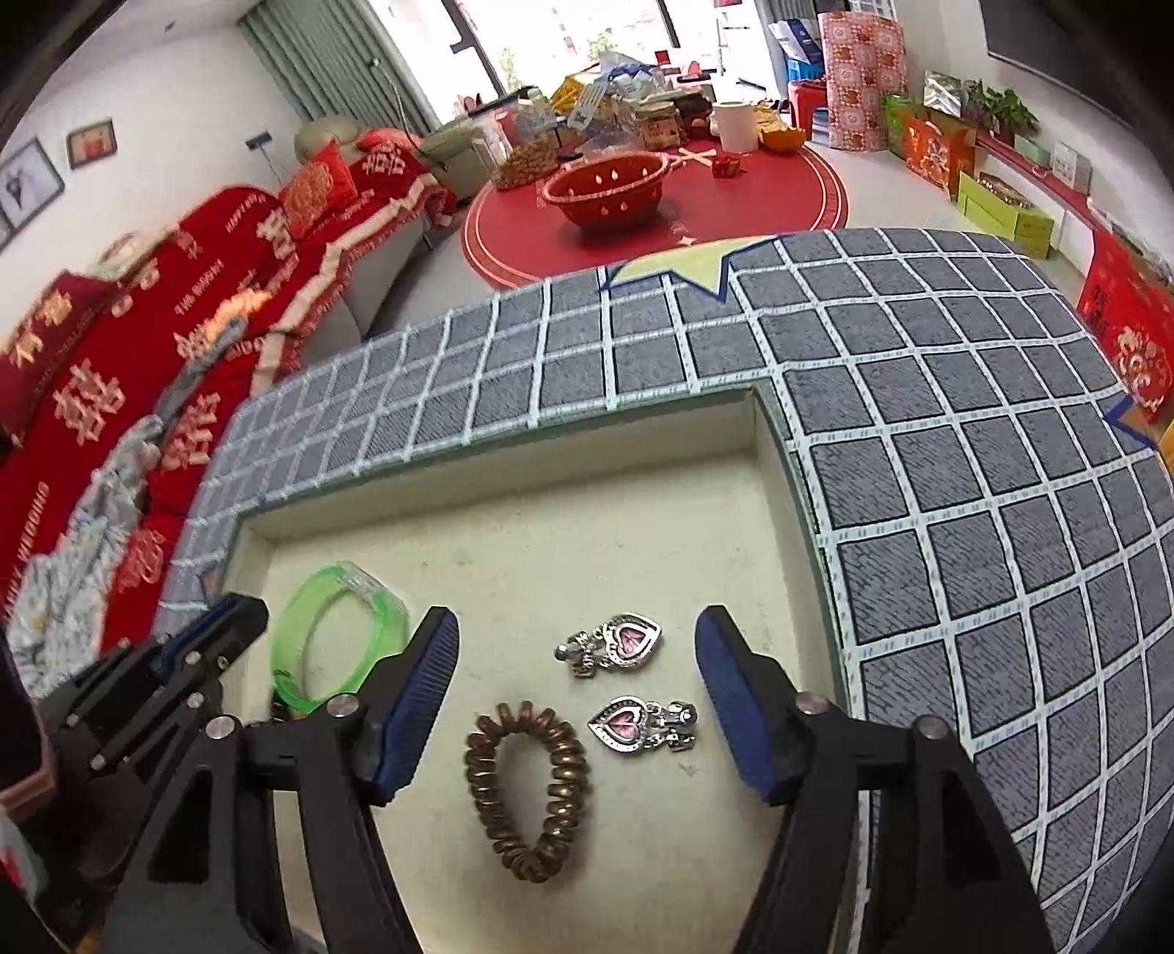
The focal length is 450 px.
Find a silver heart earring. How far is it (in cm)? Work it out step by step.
Position in the image: (625, 641)
Edge pixels: (600, 625), (620, 669)
Apparent span = √((620 − 600)² + (669 − 625)²) = 48 px
Real span ≈ 1.6 cm
Distance = focal length × real span ÷ apparent span = 450 × 1.6 ÷ 48 = 15.0 cm
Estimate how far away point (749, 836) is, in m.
0.10
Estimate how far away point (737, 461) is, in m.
0.17
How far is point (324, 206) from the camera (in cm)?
140.6
